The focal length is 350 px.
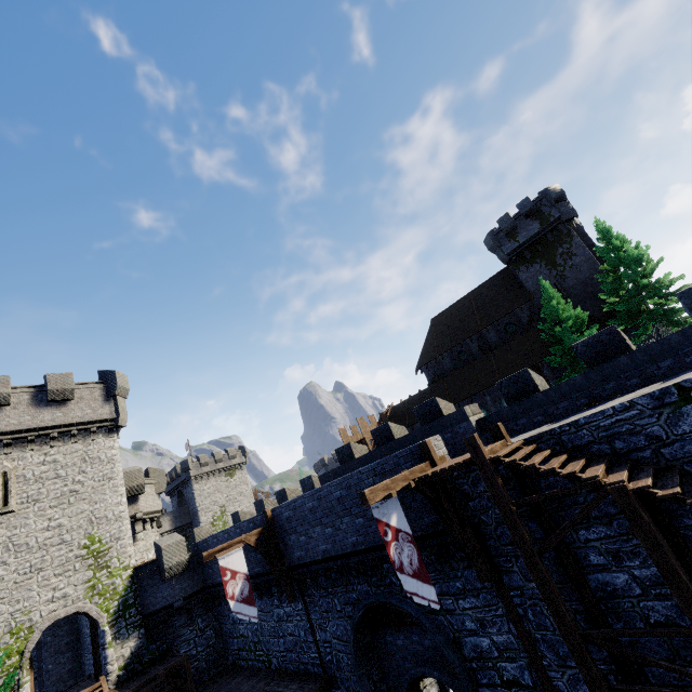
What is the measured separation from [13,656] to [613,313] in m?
45.0

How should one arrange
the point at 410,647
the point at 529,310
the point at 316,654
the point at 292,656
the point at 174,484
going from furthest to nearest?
the point at 174,484 → the point at 529,310 → the point at 292,656 → the point at 316,654 → the point at 410,647

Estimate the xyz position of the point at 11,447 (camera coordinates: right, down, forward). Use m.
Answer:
(-19.12, 5.78, 19.77)

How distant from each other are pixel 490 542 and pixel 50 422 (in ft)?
82.0

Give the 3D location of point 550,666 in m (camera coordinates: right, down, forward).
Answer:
(5.33, 8.35, 9.01)

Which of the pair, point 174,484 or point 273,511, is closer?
point 273,511

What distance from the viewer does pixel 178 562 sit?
20.6 m

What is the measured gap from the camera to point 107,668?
58.3ft

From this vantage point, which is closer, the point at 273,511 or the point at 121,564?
the point at 273,511

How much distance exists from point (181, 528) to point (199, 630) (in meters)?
38.6

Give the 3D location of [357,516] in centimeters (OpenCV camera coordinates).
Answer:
(43, 638, 1297)

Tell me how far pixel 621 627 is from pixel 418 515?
5.23 meters

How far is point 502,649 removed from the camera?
32.4 ft

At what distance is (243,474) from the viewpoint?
61.3 m

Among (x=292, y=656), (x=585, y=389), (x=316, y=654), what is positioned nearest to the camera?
(x=585, y=389)

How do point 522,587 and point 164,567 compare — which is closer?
point 522,587

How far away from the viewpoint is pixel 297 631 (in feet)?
52.5

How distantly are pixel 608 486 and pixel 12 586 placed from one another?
25888mm

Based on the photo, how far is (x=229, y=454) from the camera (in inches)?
2379

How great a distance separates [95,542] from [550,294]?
35.7 meters

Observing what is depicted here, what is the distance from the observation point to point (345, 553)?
13.3 m

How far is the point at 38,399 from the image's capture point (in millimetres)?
21406

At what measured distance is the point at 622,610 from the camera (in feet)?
26.3
